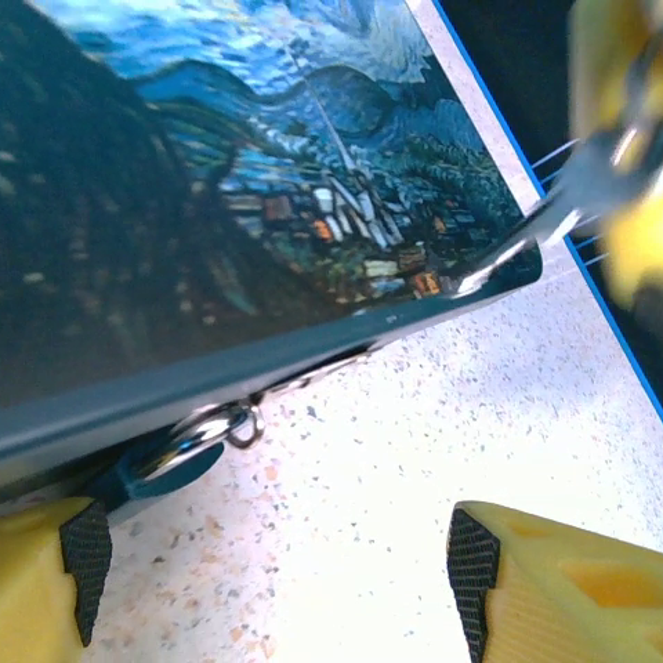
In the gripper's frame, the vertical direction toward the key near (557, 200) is up.
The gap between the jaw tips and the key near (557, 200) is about 68 millimetres.
